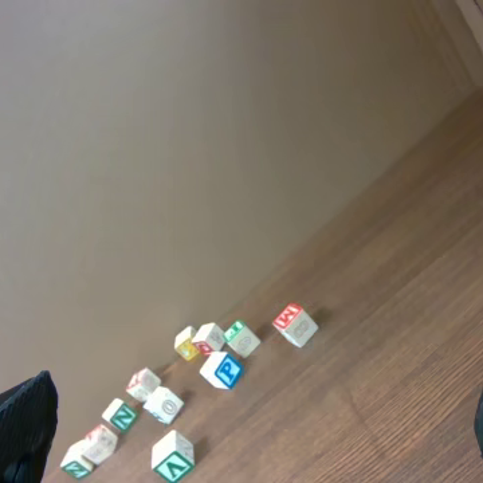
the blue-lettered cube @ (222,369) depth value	19.0 inches.
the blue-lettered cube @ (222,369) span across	1.7 inches.
